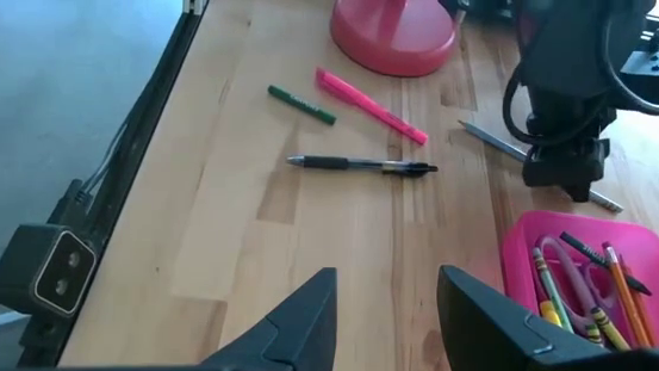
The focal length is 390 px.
### Does the short green pencil at pixel column 290, row 99 lie on the left-hand or right-hand side of the gripper?
Left

### Give the lateral move that would center the gripper on the pink marker at pixel column 333, row 84. [centimetres]
Left: 2.7 centimetres

### Please report the distance between the fingertips and the black pen at pixel column 409, row 168. [centimetres]
26.1 centimetres

